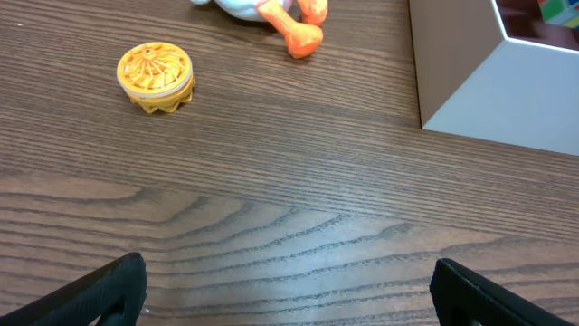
Does point x=540, y=186 sit beyond the 0.1 m mark from the camera? -> yes
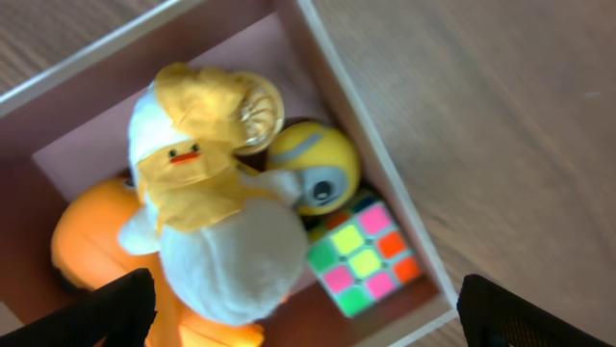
Does point x=294, y=233 sit beyond the 0.11 m mark from the camera? -> yes
